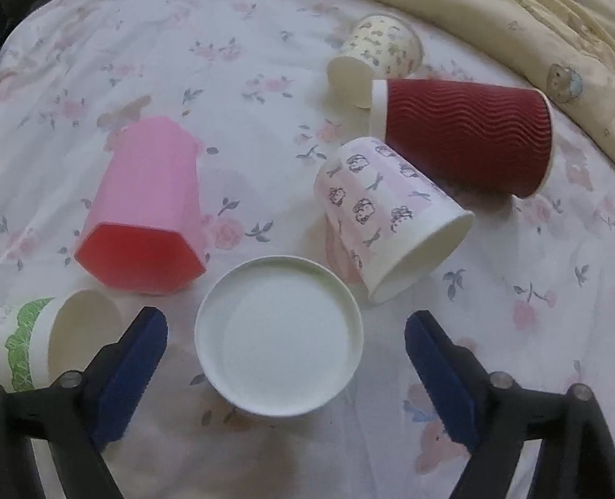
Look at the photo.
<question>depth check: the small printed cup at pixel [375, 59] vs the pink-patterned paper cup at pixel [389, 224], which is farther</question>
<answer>The small printed cup is farther.</answer>
